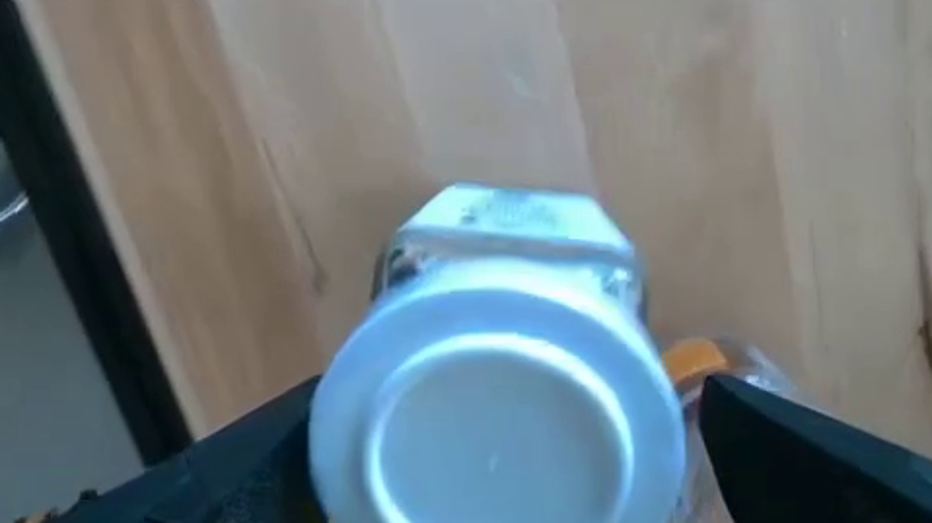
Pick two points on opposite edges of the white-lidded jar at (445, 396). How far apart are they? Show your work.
Actual size ~ 4.5 cm
Edge pixels: (317, 386), (684, 416)
Size in the image = sqrt((684 - 317)**2 + (416 - 386)**2) = 368 px
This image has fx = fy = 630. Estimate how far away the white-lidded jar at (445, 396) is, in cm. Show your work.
Distance = focal length * actual size / size in the image = 630 * 4.5 / 368 = 7.7 cm
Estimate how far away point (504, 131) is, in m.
0.168
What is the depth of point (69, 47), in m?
0.172
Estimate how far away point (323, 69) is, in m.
0.168
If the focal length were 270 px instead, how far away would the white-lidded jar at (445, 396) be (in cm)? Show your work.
Distance = focal length * actual size / size in the image = 270 * 4.5 / 368 = 3.3 cm
